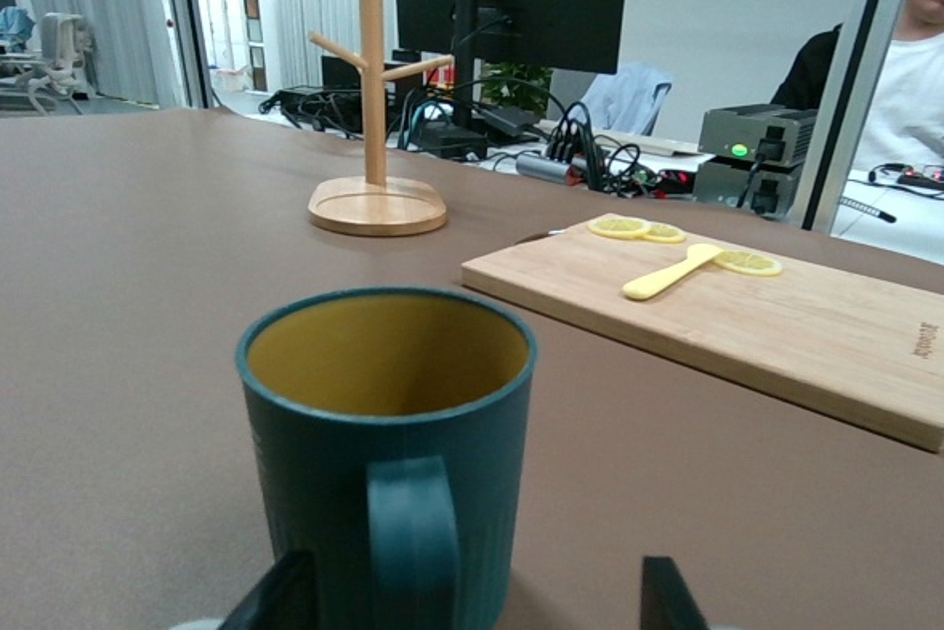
Q1. What is the lateral distance, with direction, from the gripper tips to the cup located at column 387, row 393? (Unit: inches) Just the number. Use signs: + is right.
A1. -1.4

Q2. Find how much the cup is above or below the end effector axis, per the wrist camera. (Unit: inches) Just the number. Positive means up.
A2. 1.8

Q3. What vertical offset, in the gripper frame, lies between the cutting board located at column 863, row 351 and the gripper's approach axis? (Unit: inches) Just the number. Count up as positive.
A3. 1.9

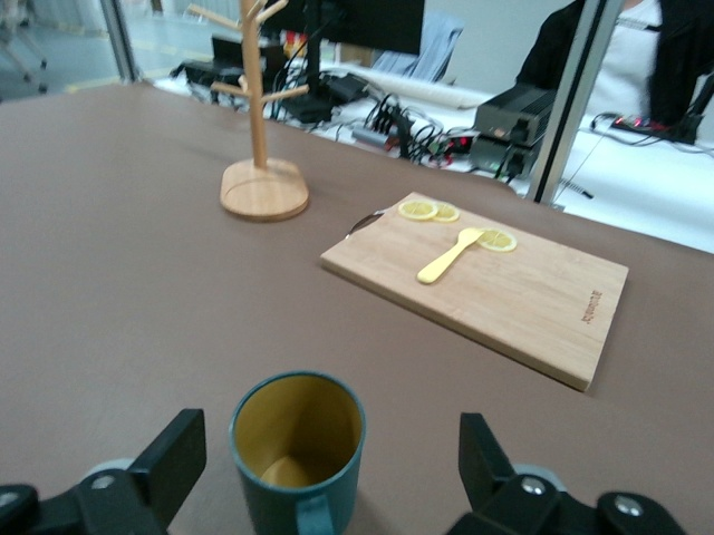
Q4. What is the lateral distance, with direction, from the gripper tips to the cup? (Unit: inches) Just the number. Use signs: + is right.
A4. -1.5

